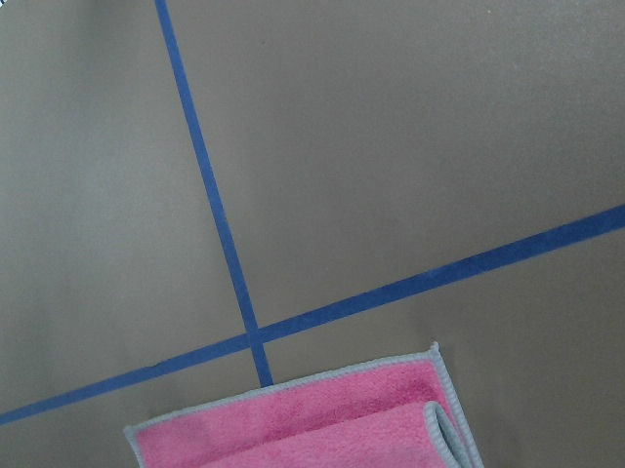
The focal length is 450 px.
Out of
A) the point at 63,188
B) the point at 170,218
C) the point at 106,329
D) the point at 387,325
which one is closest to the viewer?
the point at 387,325

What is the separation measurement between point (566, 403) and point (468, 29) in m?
0.20

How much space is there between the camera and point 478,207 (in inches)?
9.41

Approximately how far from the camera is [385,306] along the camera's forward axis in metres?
0.26

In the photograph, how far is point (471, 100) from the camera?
9.60 inches

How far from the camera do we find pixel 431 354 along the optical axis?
245 mm

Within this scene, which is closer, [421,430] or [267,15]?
[421,430]

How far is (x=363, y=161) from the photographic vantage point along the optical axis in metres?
0.27

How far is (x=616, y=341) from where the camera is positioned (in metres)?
0.21

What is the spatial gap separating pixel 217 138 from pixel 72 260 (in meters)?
0.18

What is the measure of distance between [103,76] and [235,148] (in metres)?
0.16

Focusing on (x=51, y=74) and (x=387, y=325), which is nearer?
(x=387, y=325)

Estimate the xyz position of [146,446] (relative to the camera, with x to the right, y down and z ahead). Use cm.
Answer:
(-12.4, 16.0, 33.6)

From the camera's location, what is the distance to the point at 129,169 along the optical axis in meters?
0.36

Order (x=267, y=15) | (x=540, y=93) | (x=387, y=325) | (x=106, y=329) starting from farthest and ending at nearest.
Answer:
(x=106, y=329)
(x=267, y=15)
(x=387, y=325)
(x=540, y=93)

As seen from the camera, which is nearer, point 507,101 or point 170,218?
point 507,101

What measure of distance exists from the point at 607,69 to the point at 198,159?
25.4 cm

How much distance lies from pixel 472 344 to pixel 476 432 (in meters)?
0.04

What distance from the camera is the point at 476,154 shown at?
241mm

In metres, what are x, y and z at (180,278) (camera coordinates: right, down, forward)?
(-0.098, 0.034, 0.333)

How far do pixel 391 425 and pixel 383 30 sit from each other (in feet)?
0.74

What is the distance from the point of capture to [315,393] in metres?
0.28

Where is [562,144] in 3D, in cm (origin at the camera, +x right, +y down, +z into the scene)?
(12.4, -4.3, 22.2)
